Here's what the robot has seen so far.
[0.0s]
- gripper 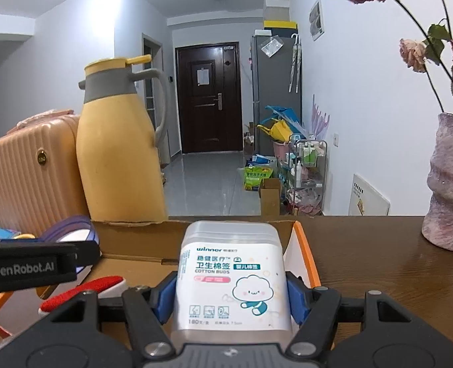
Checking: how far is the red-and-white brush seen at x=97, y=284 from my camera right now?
About 23 centimeters.

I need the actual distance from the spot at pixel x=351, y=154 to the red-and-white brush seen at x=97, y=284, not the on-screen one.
About 145 centimeters.

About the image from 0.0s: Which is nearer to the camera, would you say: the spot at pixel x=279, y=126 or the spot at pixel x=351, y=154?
The spot at pixel x=351, y=154.

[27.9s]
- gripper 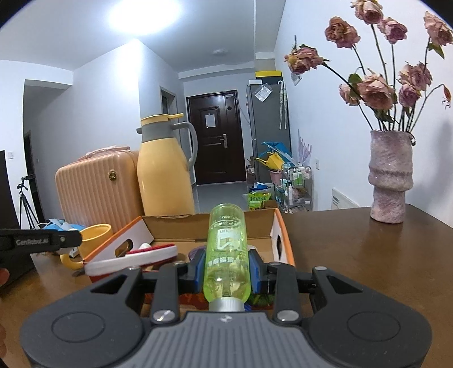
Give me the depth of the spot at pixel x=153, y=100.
About 283 centimeters.

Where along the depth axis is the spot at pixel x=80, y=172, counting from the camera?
About 48 centimeters.

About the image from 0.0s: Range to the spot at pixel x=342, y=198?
About 150 centimeters.

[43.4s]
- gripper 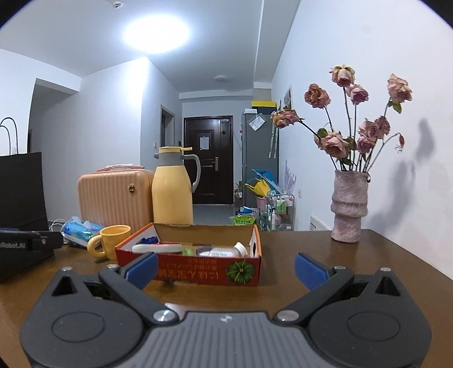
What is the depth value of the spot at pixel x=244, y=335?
About 5 centimeters.

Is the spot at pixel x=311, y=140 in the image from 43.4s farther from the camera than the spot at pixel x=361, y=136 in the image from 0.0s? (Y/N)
Y.

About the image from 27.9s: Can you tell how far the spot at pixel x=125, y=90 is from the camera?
About 235 centimeters.

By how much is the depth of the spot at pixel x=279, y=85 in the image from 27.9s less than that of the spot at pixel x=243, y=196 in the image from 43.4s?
74 centimeters.

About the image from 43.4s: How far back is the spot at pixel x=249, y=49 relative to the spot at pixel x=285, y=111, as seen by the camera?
About 196 centimeters.

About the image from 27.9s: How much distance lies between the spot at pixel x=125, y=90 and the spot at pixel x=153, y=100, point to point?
About 55 centimeters.

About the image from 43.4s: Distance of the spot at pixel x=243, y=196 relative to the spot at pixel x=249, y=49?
About 231 centimeters.

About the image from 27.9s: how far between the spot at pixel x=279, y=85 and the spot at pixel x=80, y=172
About 287 centimeters.

